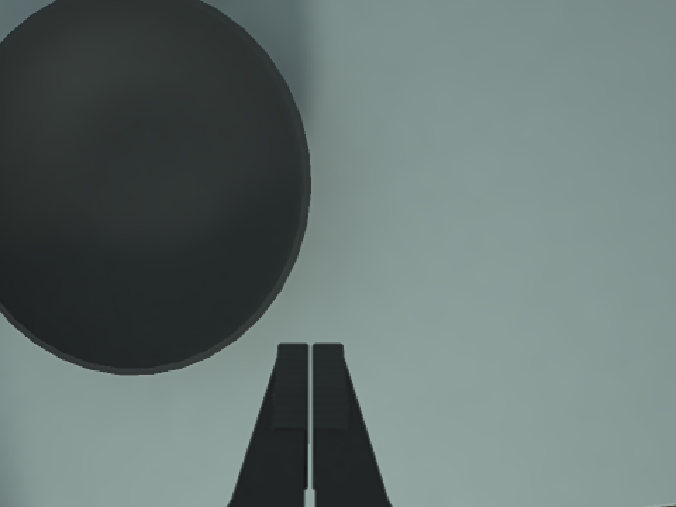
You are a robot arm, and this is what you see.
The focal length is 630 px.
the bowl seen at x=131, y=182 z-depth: 12 inches
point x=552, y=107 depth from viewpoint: 11 inches
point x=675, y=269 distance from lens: 11 inches
